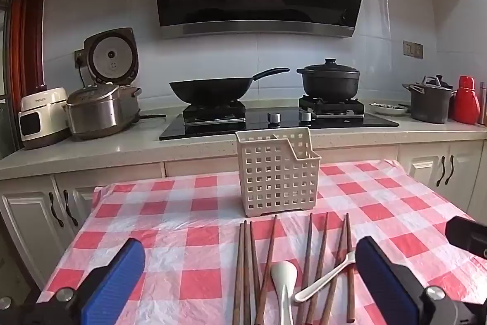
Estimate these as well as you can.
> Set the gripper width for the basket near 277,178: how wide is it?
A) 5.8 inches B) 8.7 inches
A)
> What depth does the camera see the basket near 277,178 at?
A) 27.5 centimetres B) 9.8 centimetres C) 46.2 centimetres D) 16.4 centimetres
C)
